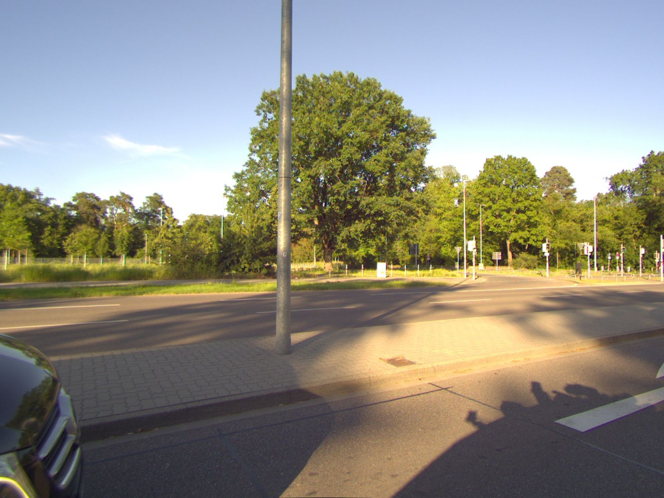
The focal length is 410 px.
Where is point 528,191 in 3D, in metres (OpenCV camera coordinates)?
(37.73, -10.52, 79.14)

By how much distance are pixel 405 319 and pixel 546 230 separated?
82.8 meters

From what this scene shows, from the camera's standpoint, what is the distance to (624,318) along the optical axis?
355 inches

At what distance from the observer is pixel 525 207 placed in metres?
75.5

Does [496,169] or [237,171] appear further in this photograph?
[496,169]

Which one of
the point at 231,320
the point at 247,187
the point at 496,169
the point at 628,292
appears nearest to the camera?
the point at 231,320

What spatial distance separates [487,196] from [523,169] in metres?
7.64

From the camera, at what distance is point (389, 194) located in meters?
38.7

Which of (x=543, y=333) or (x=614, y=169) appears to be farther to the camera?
(x=614, y=169)

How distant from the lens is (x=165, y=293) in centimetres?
1512

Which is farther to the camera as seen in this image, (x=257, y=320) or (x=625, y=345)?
(x=257, y=320)

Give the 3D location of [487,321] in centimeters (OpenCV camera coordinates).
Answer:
(311, 139, 821)

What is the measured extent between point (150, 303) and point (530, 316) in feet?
31.6

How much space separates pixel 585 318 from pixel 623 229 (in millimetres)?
84051

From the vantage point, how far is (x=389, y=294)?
14941mm

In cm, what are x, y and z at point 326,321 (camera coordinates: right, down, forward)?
(-12, 145, 857)

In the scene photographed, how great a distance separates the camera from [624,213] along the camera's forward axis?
71970mm

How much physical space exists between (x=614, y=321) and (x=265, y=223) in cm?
2419

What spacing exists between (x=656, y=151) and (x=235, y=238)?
289 ft

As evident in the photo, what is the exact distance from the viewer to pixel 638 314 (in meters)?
9.57

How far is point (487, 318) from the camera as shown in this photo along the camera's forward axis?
28.3 feet

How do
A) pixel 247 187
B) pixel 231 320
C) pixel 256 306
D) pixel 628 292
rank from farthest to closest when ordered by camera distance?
pixel 247 187
pixel 628 292
pixel 256 306
pixel 231 320

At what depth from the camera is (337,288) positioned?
18.4m
